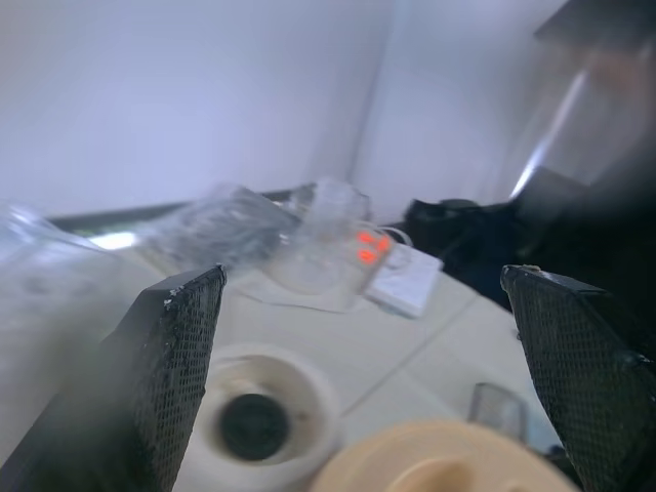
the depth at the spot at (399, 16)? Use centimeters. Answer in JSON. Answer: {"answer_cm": 94.3}
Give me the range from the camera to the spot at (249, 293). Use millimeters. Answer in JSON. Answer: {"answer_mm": 549}
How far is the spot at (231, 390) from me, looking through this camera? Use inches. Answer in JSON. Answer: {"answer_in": 10.5}
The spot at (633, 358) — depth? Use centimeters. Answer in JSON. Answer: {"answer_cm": 6.1}
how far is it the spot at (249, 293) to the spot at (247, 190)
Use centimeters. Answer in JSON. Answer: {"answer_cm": 23.3}
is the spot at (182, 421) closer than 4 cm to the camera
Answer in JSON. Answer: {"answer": false}
